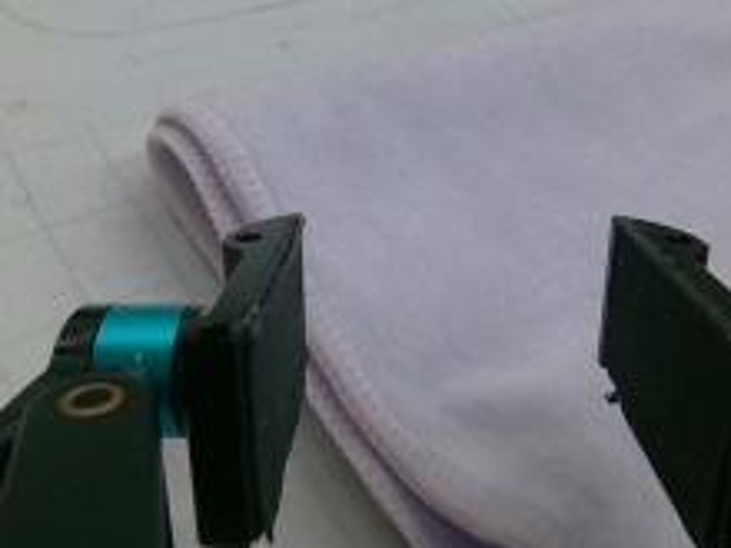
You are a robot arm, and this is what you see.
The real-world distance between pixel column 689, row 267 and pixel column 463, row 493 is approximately 0.047 m.
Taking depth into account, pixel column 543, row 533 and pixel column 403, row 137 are 0.117 m apart.
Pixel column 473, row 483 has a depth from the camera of 0.113 m.
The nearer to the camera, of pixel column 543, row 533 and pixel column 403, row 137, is pixel column 543, row 533.
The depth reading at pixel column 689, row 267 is 0.087 m.
